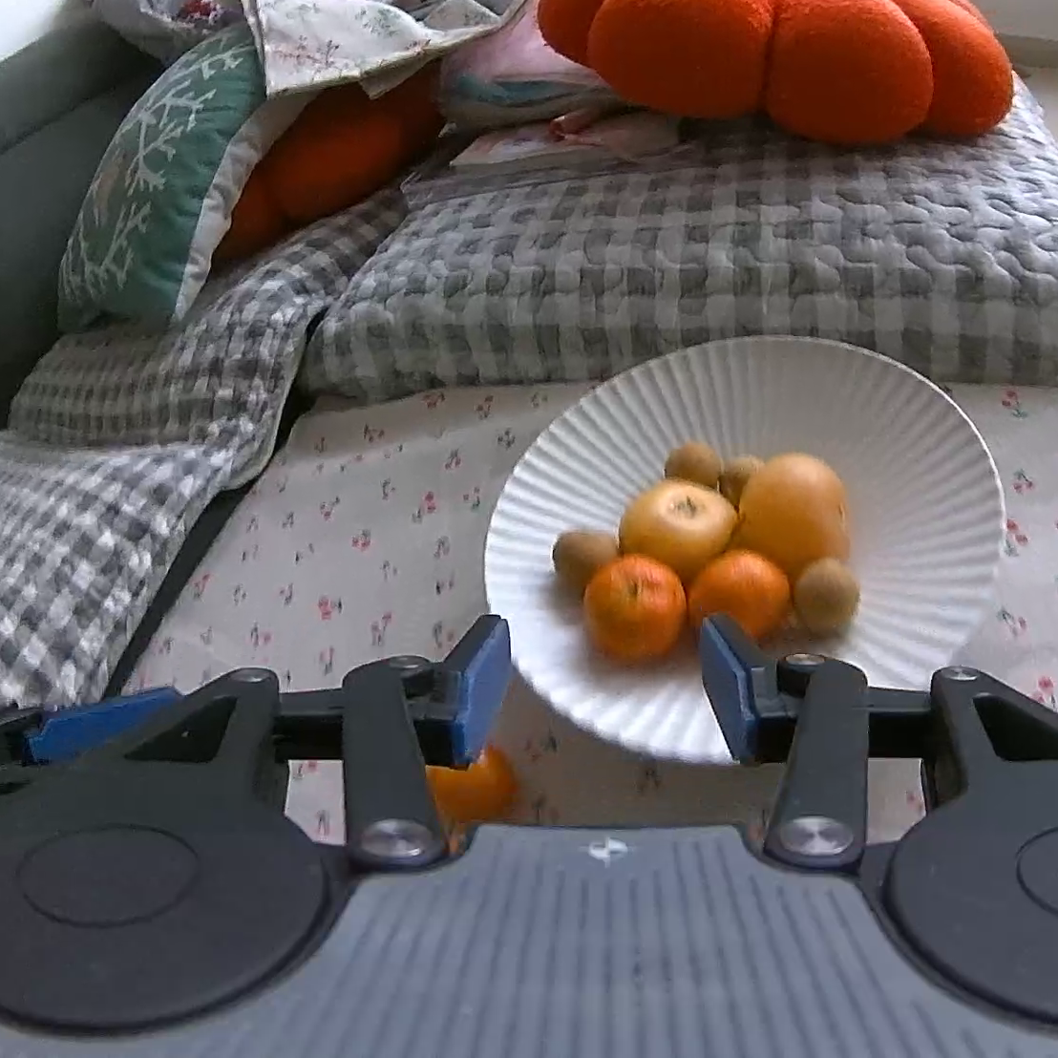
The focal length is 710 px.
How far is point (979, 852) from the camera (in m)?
0.050
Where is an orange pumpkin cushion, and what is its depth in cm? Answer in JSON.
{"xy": [809, 30], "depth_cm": 36.3}
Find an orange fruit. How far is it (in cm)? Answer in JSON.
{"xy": [634, 599], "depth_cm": 24.8}
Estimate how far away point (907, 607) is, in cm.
24.0
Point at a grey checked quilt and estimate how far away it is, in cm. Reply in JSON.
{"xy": [973, 263], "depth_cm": 33.1}
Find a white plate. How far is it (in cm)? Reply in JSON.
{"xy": [915, 465], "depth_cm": 28.1}
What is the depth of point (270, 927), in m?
0.042
